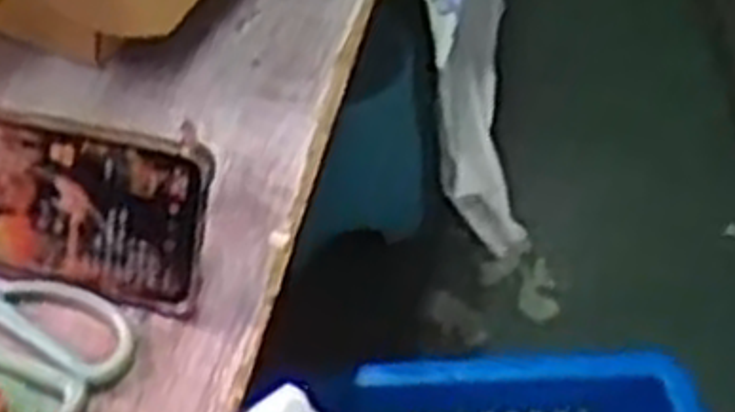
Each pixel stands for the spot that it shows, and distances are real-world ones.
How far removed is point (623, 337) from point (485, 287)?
18.0 centimetres

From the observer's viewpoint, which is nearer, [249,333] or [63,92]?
[249,333]

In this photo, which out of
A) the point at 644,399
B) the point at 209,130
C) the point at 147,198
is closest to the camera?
the point at 147,198

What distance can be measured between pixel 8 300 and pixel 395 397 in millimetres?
485

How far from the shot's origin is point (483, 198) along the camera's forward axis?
3.674 feet

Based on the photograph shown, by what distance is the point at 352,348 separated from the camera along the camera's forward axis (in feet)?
5.57

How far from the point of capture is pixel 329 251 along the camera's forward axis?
1.65 m

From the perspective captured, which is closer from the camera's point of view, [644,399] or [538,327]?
[644,399]

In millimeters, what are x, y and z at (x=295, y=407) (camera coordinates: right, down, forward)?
(-30, 83, 594)

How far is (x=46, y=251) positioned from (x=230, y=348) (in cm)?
9.3

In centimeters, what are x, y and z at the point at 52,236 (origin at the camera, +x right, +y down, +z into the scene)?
(-14.0, 1.4, 63.0)

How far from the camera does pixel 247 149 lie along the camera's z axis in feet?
2.39

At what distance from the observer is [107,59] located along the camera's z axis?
746 mm

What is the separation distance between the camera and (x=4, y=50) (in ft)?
2.43

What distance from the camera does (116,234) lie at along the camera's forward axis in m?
0.63

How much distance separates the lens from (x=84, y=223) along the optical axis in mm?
626

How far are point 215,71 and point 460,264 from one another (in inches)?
38.63

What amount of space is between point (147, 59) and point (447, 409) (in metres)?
0.43

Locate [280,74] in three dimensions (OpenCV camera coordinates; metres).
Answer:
(-0.047, -0.070, 0.768)

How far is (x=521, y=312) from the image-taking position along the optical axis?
1723 mm

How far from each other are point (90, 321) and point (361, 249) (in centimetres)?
104.2

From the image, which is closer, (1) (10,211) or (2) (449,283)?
(1) (10,211)

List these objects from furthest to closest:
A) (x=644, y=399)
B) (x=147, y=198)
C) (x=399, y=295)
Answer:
(x=399, y=295) > (x=644, y=399) > (x=147, y=198)
